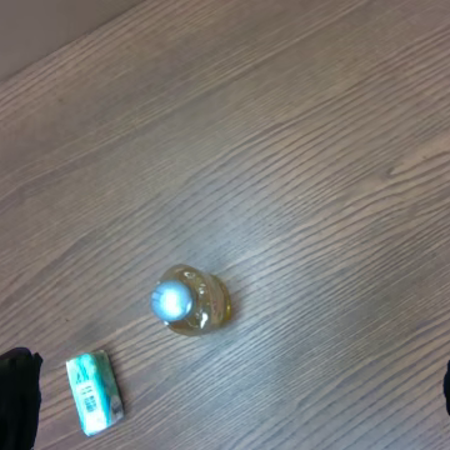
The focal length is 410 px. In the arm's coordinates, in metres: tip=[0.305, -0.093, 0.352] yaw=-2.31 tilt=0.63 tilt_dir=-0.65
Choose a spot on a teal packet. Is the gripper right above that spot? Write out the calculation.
Teal packet: pixel (90, 376)
Going straight down, the gripper lands at: (274, 320)
Error right in the picture ≈ -0.185 m
Error up in the picture ≈ -0.056 m
Picture right, in the arm's axes = (cos(yaw), sin(yaw)) = (cos(-2.31), sin(-2.31)) = (-0.674, -0.739)
Picture up, in the arm's axes = (-sin(yaw), cos(yaw)) = (0.739, -0.674)
Move = error right × picture right + error up × picture up = -0.185 × (-0.674, -0.739) + (-0.056) × (0.739, -0.674) = (0.083, 0.174) m
Target = tip + move = (0.305, -0.093) + (0.083, 0.174) = (0.388, 0.081) m
Length of the move = √(0.083² + 0.174²) = 0.193 m
Lined up (within 0.02 m)? 0.193 ≥ 0.02, so no
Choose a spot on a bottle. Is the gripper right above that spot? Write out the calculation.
Bottle: pixel (190, 301)
Going straight down, the gripper lands at: (274, 320)
Error right in the picture ≈ -0.076 m
Error up in the picture ≈ 0.018 m
Picture right, in the arm's axes = (cos(yaw), sin(yaw)) = (cos(-2.31), sin(-2.31)) = (-0.674, -0.739)
Picture up, in the arm's axes = (-sin(yaw), cos(yaw)) = (0.739, -0.674)
Move = error right × picture right + error up × picture up = -0.076 × (-0.674, -0.739) + 0.018 × (0.739, -0.674) = (0.065, 0.044) m
Target = tip + move = (0.305, -0.093) + (0.065, 0.044) = (0.370, -0.049) m
Length of the move = √(0.065² + 0.044²) = 0.078 m
Lined up (within 0.02 m)? 0.078 ≥ 0.02, so no
